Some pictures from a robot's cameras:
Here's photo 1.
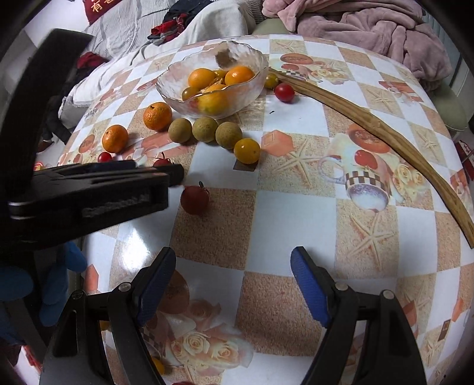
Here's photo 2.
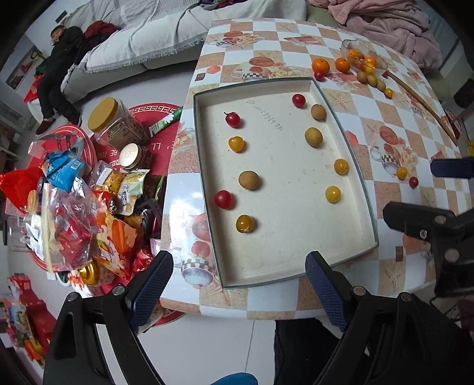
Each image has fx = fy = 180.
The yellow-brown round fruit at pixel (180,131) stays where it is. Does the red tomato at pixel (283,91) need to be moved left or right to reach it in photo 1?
left
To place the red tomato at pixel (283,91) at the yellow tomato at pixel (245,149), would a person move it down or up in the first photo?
down
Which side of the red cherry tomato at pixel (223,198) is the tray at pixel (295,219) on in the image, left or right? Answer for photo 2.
right
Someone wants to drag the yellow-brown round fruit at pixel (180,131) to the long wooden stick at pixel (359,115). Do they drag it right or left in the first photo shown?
right
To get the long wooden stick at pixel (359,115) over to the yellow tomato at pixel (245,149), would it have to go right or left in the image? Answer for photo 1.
left
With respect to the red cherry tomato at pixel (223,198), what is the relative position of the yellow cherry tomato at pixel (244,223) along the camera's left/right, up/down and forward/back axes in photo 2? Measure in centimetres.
right 2.7 cm / down 3.1 cm / back 0.9 cm
